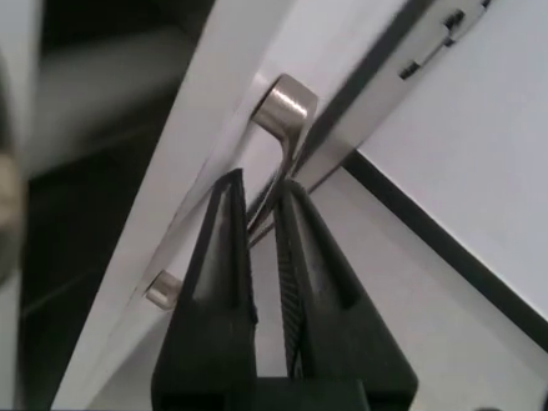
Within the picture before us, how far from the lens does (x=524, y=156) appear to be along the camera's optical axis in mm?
813

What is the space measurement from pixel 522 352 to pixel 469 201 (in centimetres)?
33.8

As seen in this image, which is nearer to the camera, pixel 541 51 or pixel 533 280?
pixel 541 51

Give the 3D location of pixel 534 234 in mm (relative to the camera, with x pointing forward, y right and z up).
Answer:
(857, 505, -56)

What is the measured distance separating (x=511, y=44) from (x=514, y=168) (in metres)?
0.229

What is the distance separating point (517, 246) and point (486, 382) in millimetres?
278

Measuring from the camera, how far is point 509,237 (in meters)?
0.881

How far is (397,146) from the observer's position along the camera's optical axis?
91.8 cm

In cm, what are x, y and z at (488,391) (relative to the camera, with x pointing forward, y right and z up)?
(84.4, 41.4, -36.3)

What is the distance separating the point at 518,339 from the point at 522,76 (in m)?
0.547

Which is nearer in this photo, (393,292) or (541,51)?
(541,51)

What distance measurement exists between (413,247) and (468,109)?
321 millimetres

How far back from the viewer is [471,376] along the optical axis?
2.831 feet

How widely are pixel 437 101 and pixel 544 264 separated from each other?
38.4cm

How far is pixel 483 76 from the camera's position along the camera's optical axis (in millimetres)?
782

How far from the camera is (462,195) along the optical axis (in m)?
0.896

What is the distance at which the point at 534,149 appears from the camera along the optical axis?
801 mm

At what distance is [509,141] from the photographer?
811 millimetres

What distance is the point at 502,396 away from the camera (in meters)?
0.851

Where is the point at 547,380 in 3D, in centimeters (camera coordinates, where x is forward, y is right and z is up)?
(89.9, 55.3, -35.8)
